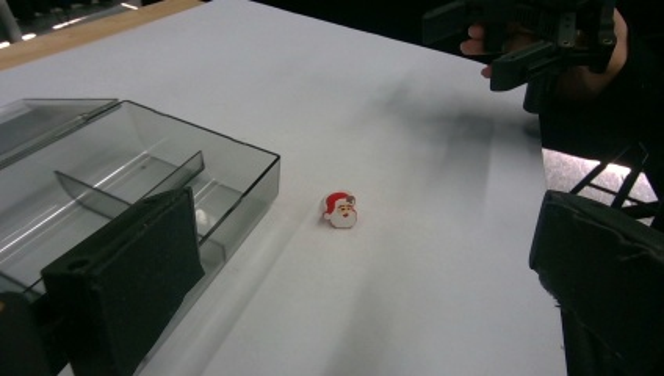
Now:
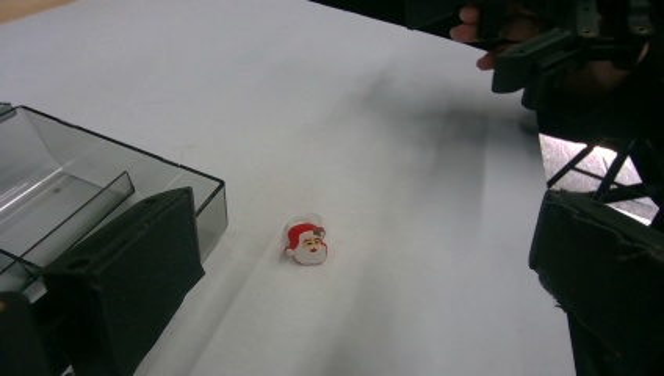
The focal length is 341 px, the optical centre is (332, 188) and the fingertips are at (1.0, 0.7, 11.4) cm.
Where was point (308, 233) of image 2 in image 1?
[342, 200]
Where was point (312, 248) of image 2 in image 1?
[344, 213]
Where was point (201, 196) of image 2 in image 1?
[259, 169]
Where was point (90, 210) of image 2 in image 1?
[168, 183]
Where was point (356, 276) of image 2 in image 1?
[379, 239]
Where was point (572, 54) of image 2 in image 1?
[554, 60]
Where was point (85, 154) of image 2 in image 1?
[168, 138]
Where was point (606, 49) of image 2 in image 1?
[582, 56]
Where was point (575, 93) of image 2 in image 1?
[569, 98]
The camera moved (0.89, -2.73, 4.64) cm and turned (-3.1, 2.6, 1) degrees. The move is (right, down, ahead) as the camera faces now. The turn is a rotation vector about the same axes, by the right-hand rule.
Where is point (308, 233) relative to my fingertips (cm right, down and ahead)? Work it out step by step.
Match in image 1: (342, 200)
Lens distortion: small
Without the rotation = (342, 200) rotated by (3.1, -2.6, -1) degrees = (327, 182)
Parallax in y = 182 - 233 = -51 px
Pixels from centre = 182 - 188 = -6 px
Depth = (focal length * move down - pixels from centre * move ahead) / parallax = (341 * (-2.73) - (-6) * 4.64) / (-51) = (-930.93 - (-27.84)) / (-51) = -903.09 / (-51) = 17.7 cm
Right of the camera = (x - centre x) * depth / focal length = (308 - 332) * 17.7 / 341 = -1.2 cm
Down from the camera = (y - centre y) * depth / focal length = (233 - 188) * 17.7 / 341 = 2.3 cm
Offset = (right, down, depth) - fingertips = (-1.2, 2.3, 17.7) - (1.0, 0.7, 11.4) = (-2.2, 1.6, 6.3) cm
Between the fingers? no
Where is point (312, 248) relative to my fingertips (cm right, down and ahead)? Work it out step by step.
Match in image 1: (344, 213)
Lens distortion: small
Without the rotation = (344, 213) rotated by (3.1, -2.6, -1) degrees = (329, 194)
Parallax in y = 194 - 248 = -54 px
Pixels from centre = 194 - 188 = 6 px
Depth = (focal length * move down - pixels from centre * move ahead) / parallax = (341 * (-2.73) - 6 * 4.64) / (-54) = (-930.93 - 27.84) / (-54) = -958.77 / (-54) = 17.8 cm
Right of the camera = (x - centre x) * depth / focal length = (312 - 332) * 17.8 / 341 = -1.0 cm
Down from the camera = (y - centre y) * depth / focal length = (248 - 188) * 17.8 / 341 = 3.1 cm
Offset = (right, down, depth) - fingertips = (-1.0, 3.1, 17.8) - (1.0, 0.7, 11.4) = (-2.0, 2.4, 6.4) cm
Between the fingers? no
